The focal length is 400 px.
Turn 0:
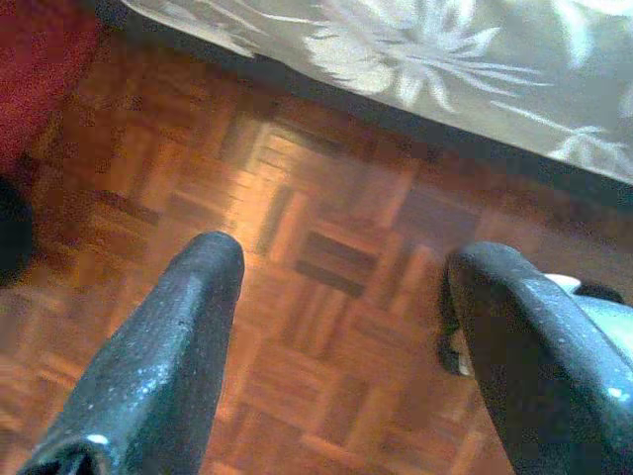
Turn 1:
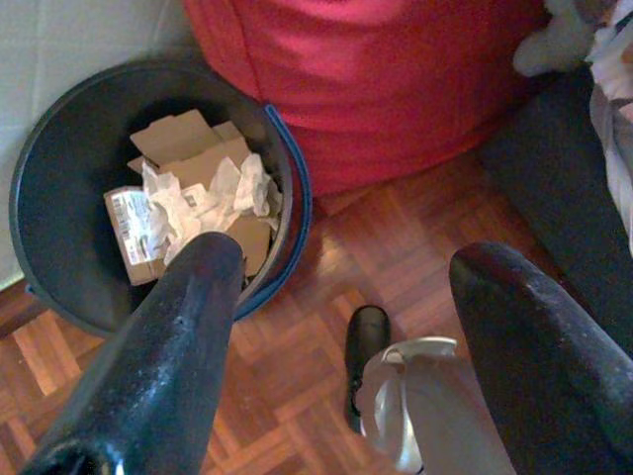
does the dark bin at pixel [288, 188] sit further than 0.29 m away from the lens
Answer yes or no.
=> yes
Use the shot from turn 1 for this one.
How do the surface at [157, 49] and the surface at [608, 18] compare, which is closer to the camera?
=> the surface at [608, 18]
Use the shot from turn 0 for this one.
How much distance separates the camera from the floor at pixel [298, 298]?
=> 0.677 m
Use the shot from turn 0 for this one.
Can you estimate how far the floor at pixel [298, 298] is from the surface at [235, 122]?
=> 0.315 m
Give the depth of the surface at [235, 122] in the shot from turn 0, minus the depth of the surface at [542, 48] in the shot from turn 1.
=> 0.258 m
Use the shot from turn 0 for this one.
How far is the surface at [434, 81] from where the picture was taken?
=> 0.356 m
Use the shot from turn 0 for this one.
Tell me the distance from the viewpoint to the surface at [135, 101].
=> 0.693 m
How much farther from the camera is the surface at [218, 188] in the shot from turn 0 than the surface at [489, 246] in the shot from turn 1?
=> 0.584 m
